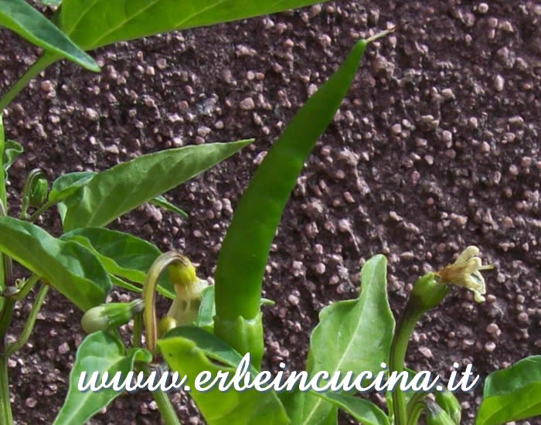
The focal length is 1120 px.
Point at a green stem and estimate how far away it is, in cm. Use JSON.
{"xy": [28, 322], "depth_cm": 25.7}
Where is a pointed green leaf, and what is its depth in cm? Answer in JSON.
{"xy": [141, 181], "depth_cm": 24.9}
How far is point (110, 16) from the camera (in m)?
0.220
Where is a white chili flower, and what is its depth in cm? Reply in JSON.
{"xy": [467, 273], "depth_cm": 22.8}
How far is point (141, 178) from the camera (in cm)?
24.8
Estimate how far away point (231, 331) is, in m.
0.206
